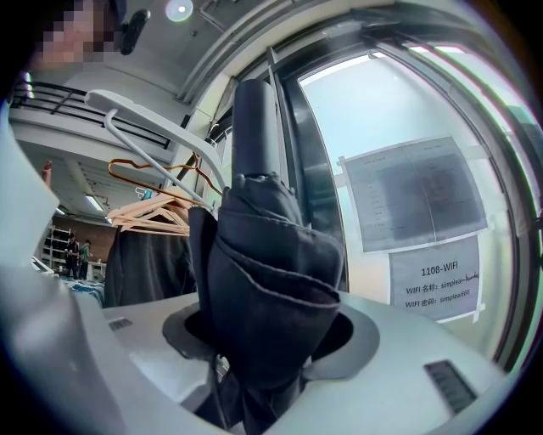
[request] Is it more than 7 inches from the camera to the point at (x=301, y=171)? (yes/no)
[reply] Yes
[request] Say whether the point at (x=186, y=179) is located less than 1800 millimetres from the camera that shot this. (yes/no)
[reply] Yes
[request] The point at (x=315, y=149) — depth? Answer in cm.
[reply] 44.0
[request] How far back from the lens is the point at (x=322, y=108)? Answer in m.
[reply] 0.457
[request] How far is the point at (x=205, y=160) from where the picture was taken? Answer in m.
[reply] 0.241
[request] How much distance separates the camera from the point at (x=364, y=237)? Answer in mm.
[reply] 312
